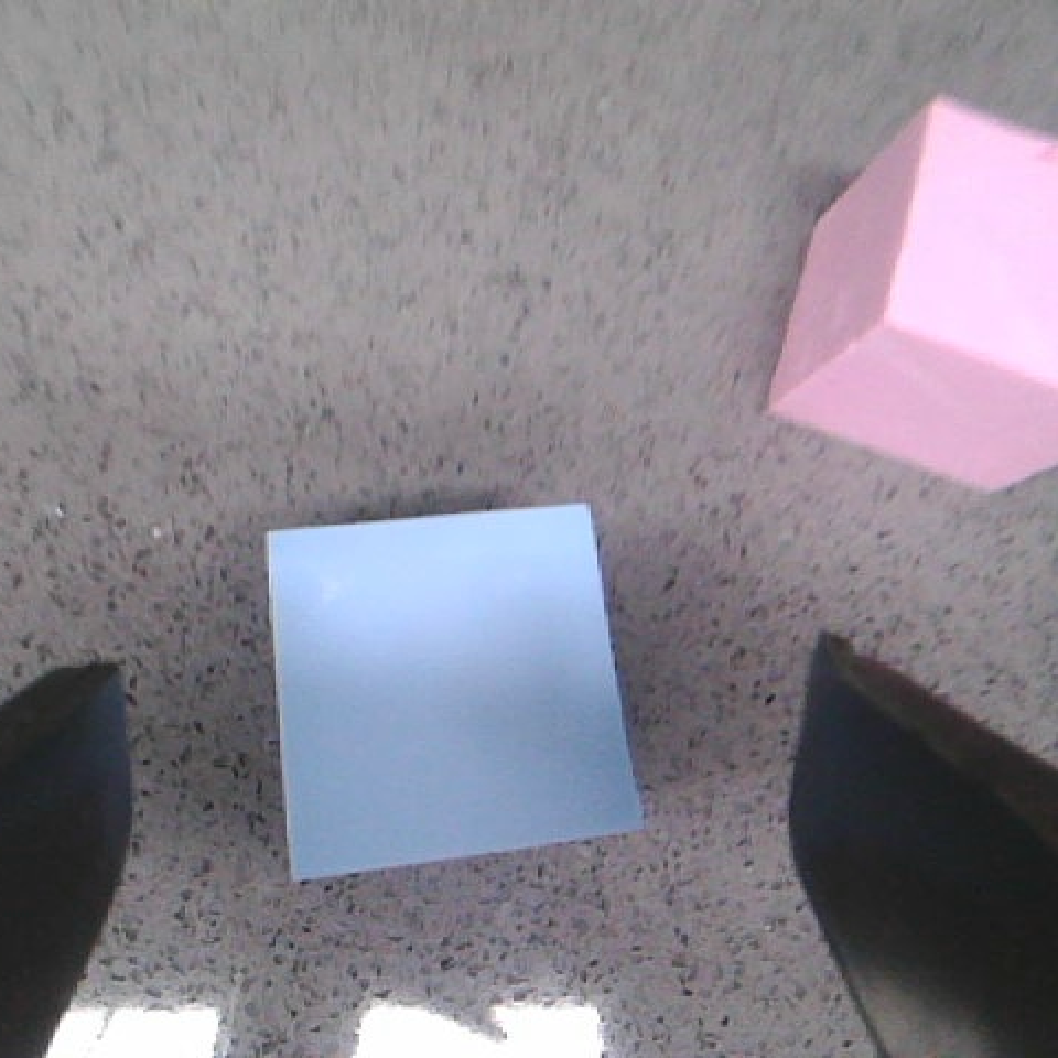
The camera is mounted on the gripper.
The blue block sits 19.2 cm from the camera.
Edge to edge, the blue block spans 6.0 cm.
